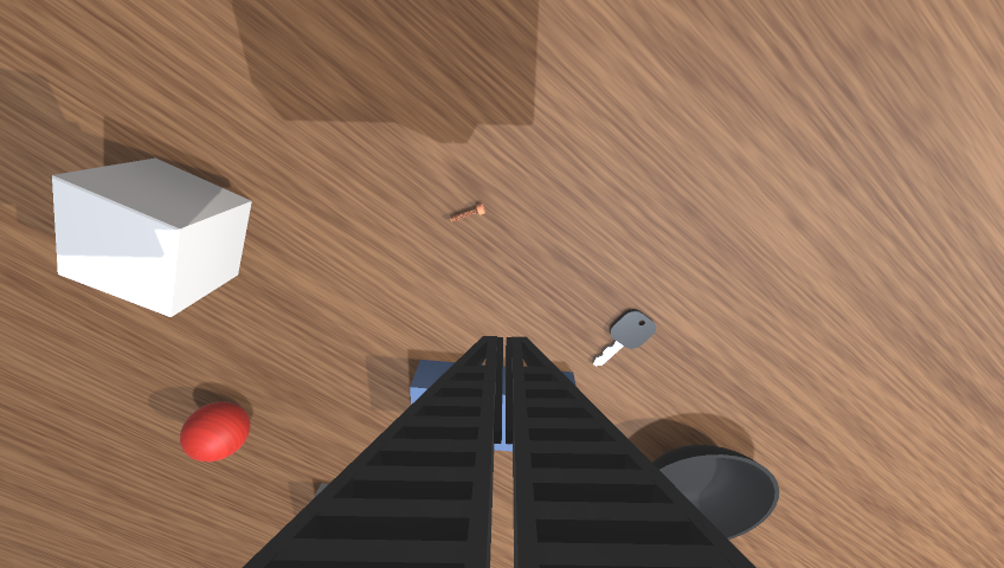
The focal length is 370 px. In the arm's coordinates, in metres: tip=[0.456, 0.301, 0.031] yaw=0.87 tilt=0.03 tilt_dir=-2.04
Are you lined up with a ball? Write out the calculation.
Ball: at (214, 431)
Going straight down, the gripper lands at: (511, 225)
Error right in the picture ≈ -0.195 m
Error up in the picture ≈ -0.136 m
Picture right, in the arm's axes = (cos(yaw), sin(yaw)) = (cos(0.87), sin(0.87)) = (0.645, 0.764)
Picture up, in the arm's axes = (-sin(yaw), cos(yaw)) = (-0.764, 0.645)
Move = error right · picture right + error up · picture up = -0.195 · (0.645, 0.764) + (-0.136) · (-0.764, 0.645) = (-0.022, -0.237) m
Goal = tip + move = (0.456, 0.301) + (-0.022, -0.237) = (0.434, 0.064) m
Length of the move = √((-0.022)² + (-0.237)²) = 0.238 m
Lined up (within 0.02 m)? 0.238 ≥ 0.02, so no
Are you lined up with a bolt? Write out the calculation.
Bolt: at (469, 213)
Going straight down, the gripper lands at: (511, 225)
Error right in the picture ≈ -0.023 m
Error up in the picture ≈ 0.008 m
Picture right, in the arm's axes = (cos(yaw), sin(yaw)) = (cos(0.87), sin(0.87)) = (0.645, 0.764)
Picture up, in the arm's axes = (-sin(yaw), cos(yaw)) = (-0.764, 0.645)
Move = error right · picture right + error up · picture up = -0.023 · (0.645, 0.764) + 0.008 · (-0.764, 0.645) = (-0.021, -0.012) m
Goal = tip + move = (0.456, 0.301) + (-0.021, -0.012) = (0.435, 0.289) m
Length of the move = √((-0.021)² + (-0.012)²) = 0.024 m
Lined up (within 0.02 m)? 0.024 ≥ 0.02, so no
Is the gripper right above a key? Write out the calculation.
Key: at (628, 334)
Going straight down, the gripper lands at: (511, 225)
Error right in the picture ≈ 0.075 m
Error up in the picture ≈ -0.069 m
Picture right, in the arm's axes = (cos(yaw), sin(yaw)) = (cos(0.87), sin(0.87)) = (0.645, 0.764)
Picture up, in the arm's axes = (-sin(yaw), cos(yaw)) = (-0.764, 0.645)
Move = error right · picture right + error up · picture up = 0.075 · (0.645, 0.764) + (-0.069) · (-0.764, 0.645) = (0.101, 0.013) m
Goal = tip + move = (0.456, 0.301) + (0.101, 0.013) = (0.557, 0.314) m
Length of the move = √(0.101² + 0.013²) = 0.102 m
Lined up (within 0.02 m)? 0.102 ≥ 0.02, so no
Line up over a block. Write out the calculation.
Block: at (148, 232)
Going straight down, the gripper lands at: (511, 225)
Error right in the picture ≈ -0.159 m
Error up in the picture ≈ 0.011 m
Picture right, in the arm's axes = (cos(yaw), sin(yaw)) = (cos(0.87), sin(0.87)) = (0.645, 0.764)
Picture up, in the arm's axes = (-sin(yaw), cos(yaw)) = (-0.764, 0.645)
Move = error right · picture right + error up · picture up = -0.159 · (0.645, 0.764) + 0.011 · (-0.764, 0.645) = (-0.111, -0.114) m
Goal = tip + move = (0.456, 0.301) + (-0.111, -0.114) = (0.345, 0.187) m
Length of the move = √((-0.111)² + (-0.114)²) = 0.159 m
Lined up before moving (within 0.02 m)? 0.159 ≥ 0.02, so no
